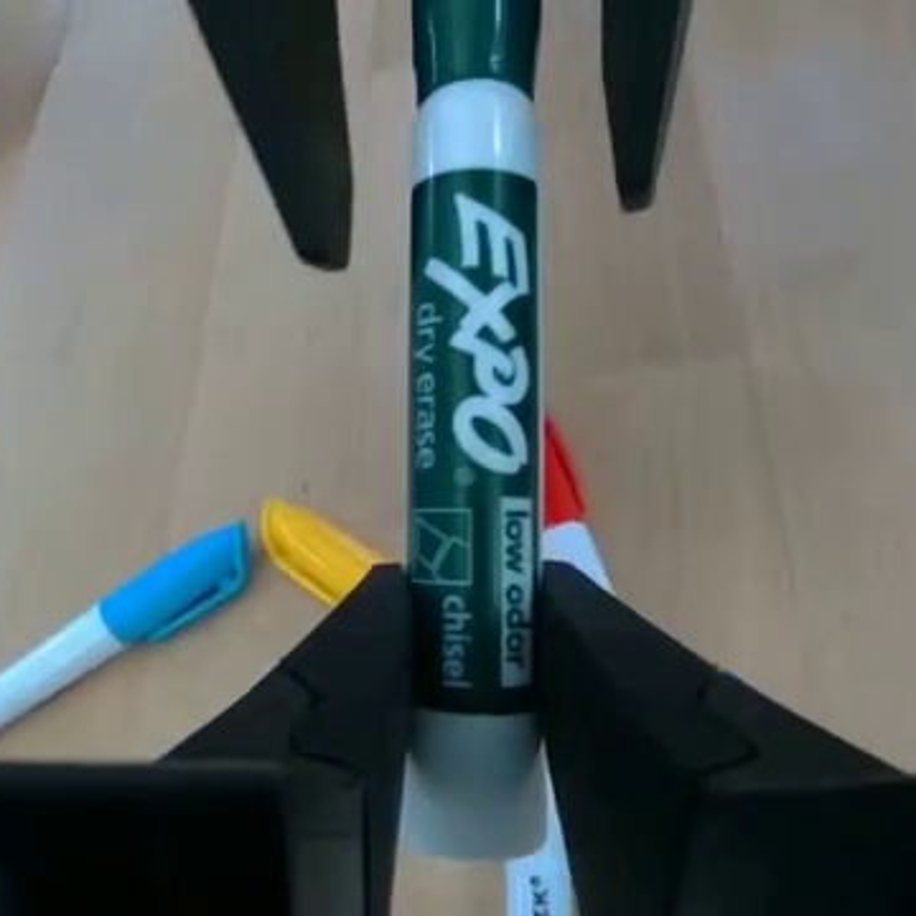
Operator: Would it be wrong to say the blue cap at pixel (194,581) is in the right half of the picture?
Robot: Yes
Operator: From the camera's viewpoint, should the green marker at pixel (477,805) be moved left or right to close the sideways gap to the blue cap at pixel (194,581)?
Robot: Left
